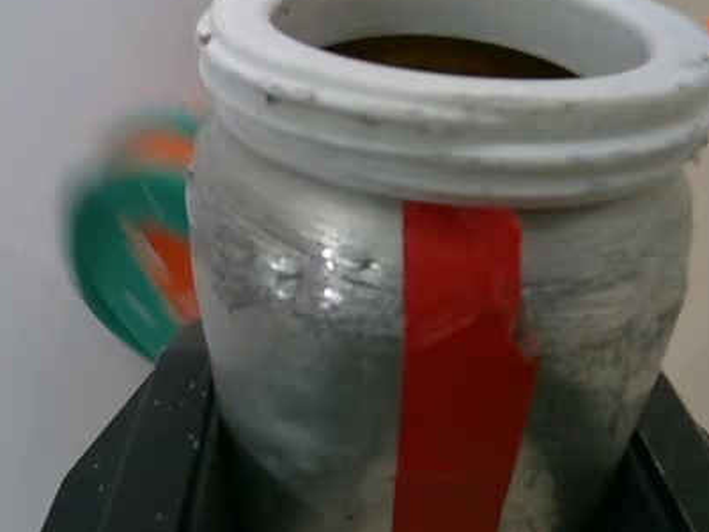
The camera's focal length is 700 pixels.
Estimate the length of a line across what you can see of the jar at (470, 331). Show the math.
Physical size ≈ 4.1 cm
Endpoints: (204, 331), (670, 331)
Size in pixels = 670 - 204 = 466 px
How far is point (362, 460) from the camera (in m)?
0.06
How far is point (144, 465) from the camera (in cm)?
6.3
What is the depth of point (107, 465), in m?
0.06
